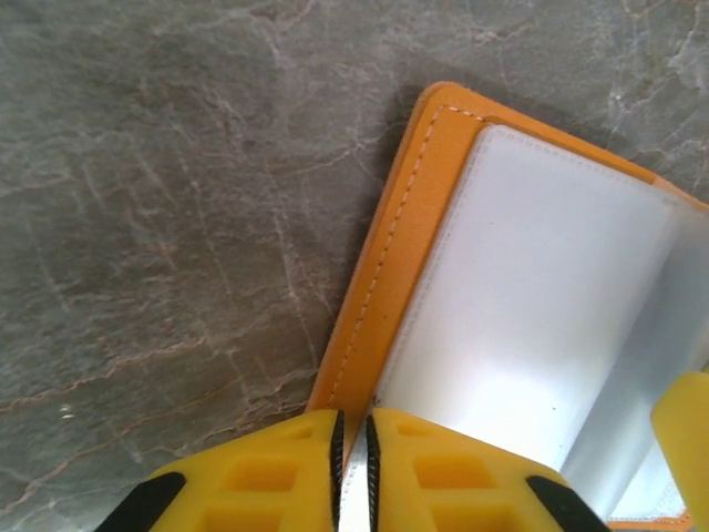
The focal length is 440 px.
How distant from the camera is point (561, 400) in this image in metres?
0.106

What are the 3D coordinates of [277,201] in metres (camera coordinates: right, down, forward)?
(-0.013, -0.012, 0.076)

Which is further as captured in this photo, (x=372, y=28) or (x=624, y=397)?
(x=624, y=397)

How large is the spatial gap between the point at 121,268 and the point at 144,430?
0.106ft

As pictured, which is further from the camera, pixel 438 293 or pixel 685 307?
pixel 685 307

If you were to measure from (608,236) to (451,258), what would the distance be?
39mm

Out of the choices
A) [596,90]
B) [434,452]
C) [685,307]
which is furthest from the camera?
[685,307]

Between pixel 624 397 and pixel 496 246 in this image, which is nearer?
pixel 496 246

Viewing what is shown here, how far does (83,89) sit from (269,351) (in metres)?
0.053

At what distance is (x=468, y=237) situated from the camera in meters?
0.084

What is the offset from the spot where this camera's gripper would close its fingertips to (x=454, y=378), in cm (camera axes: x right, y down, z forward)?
(2.2, -1.1, 0.1)

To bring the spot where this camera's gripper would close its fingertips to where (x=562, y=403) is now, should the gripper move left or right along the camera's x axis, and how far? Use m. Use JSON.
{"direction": "right", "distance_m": 0.052}

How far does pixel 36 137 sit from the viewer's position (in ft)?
0.202

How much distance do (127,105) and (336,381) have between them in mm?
60

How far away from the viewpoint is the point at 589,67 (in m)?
0.089

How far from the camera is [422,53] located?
7.7 centimetres

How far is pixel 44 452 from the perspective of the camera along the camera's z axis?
0.252 feet

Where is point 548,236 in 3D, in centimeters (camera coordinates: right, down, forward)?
(4.1, -0.6, 9.0)

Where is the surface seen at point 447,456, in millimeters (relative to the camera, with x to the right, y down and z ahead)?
(16, 31, 70)

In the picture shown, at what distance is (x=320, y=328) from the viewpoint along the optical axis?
88 millimetres

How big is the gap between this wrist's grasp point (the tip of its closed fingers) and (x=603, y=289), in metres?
0.064

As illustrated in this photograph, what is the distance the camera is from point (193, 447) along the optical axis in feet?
0.284

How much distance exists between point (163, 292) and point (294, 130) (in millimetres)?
36

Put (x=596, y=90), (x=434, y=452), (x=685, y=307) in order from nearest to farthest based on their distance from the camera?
(x=434, y=452) < (x=596, y=90) < (x=685, y=307)

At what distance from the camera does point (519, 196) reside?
3.33 inches

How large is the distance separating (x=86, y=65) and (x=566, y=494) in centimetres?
8.9

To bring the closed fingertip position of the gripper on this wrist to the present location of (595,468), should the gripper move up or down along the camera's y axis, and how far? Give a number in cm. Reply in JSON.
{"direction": "down", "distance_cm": 2.2}
